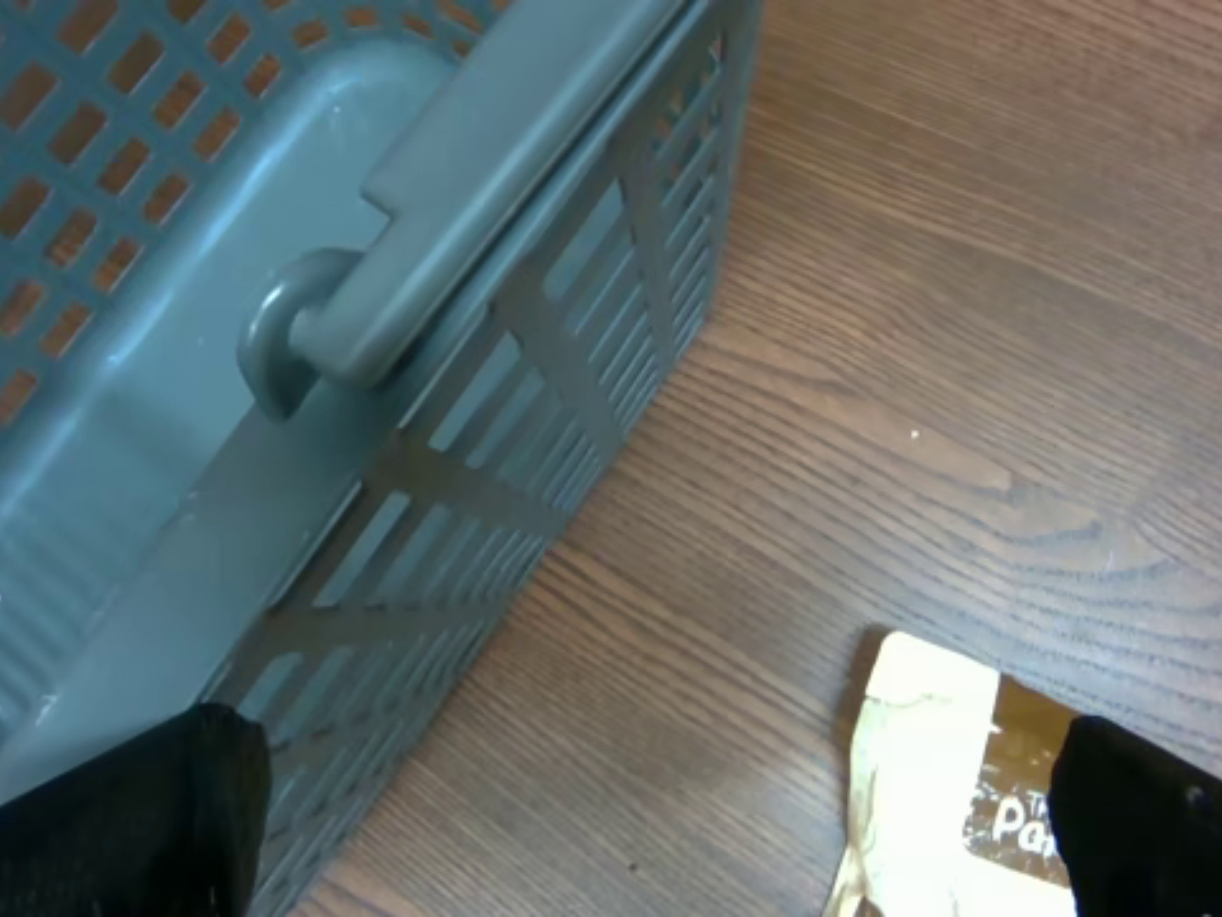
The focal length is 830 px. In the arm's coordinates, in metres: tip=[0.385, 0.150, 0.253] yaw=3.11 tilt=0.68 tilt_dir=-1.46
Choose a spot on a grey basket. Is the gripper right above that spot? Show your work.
Grey basket: pixel (360, 469)
Where the gripper would land: (714, 674)
Gap right in the image: about -0.041 m
Gap up in the image: about 0.035 m
Image right, in the arm's axes = (cos(yaw), sin(yaw)) = (cos(3.11), sin(3.11)) = (-1.000, 0.032)
Image up, in the arm's axes = (-sin(yaw), cos(yaw)) = (-0.032, -1.000)
Move = gap right * image right + gap up * image up = -0.041 * (-1.000, 0.032) + 0.035 * (-0.032, -1.000) = (0.040, -0.036) m
New position = tip + move = (0.385, 0.150) + (0.040, -0.036) = (0.425, 0.114) m
Length of the move = sqrt(0.040^2 + (-0.036)^2) = 0.054 m
Lined up (within 0.02 m)? 0.054 >= 0.02, so no
